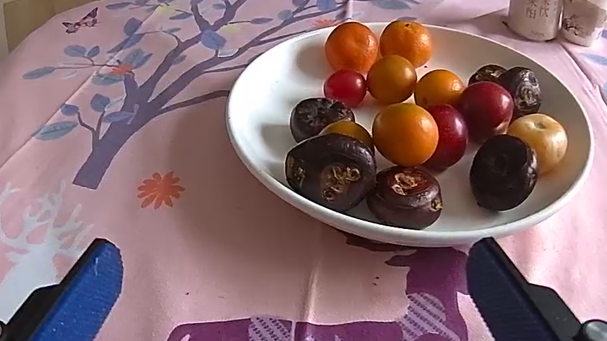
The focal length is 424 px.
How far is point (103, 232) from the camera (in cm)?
23.6
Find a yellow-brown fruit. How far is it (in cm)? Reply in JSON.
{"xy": [537, 143], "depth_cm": 22.3}
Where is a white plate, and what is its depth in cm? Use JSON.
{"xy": [262, 114], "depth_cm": 30.0}
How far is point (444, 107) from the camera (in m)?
0.248
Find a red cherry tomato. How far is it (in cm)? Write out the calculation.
Pixel: (344, 86)
Endpoints: (326, 79), (365, 94)
Size in the image = √((365 − 326)² + (94 − 79)²) = 42 px
Physical size ≈ 3.1 cm
Depth = focal length × physical size ÷ size in the image = 424 × 3.1 ÷ 42 = 31.3 cm
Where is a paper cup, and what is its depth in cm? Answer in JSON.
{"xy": [589, 4], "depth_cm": 37.1}
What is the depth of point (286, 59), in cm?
34.8
